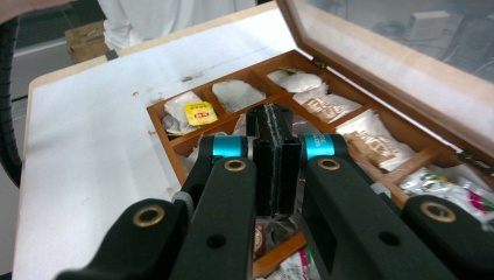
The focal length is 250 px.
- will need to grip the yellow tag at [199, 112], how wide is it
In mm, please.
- 27 mm.
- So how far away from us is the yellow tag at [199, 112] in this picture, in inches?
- 9.9 in.
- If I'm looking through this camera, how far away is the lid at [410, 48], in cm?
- 16.8 cm.
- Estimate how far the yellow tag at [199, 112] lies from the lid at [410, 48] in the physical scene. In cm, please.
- 18.1 cm.
